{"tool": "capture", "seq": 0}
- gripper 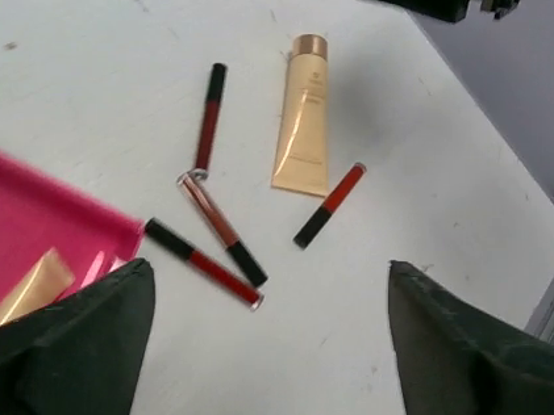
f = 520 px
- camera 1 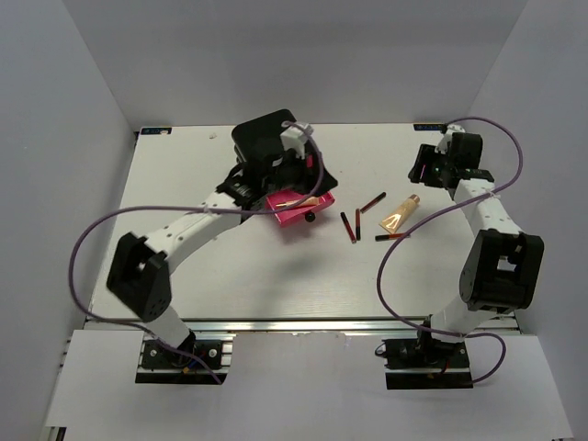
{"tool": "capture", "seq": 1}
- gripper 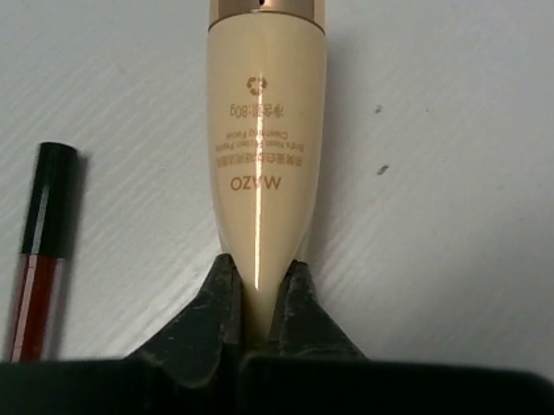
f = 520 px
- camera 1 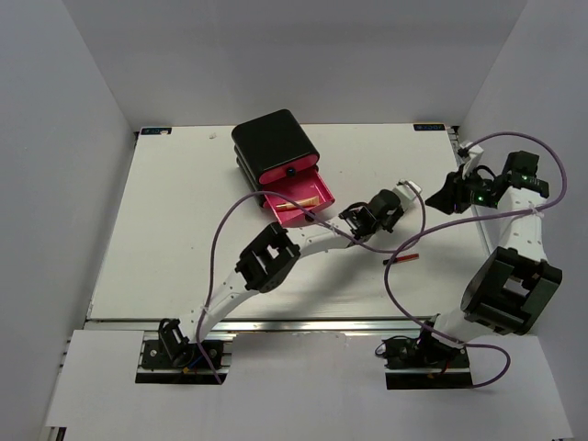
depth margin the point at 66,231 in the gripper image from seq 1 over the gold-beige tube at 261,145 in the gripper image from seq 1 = 43 millimetres
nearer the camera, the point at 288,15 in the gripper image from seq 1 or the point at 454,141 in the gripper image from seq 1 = the point at 288,15 in the gripper image from seq 1
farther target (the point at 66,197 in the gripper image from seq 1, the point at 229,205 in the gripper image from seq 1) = the point at 66,197 in the gripper image from seq 1
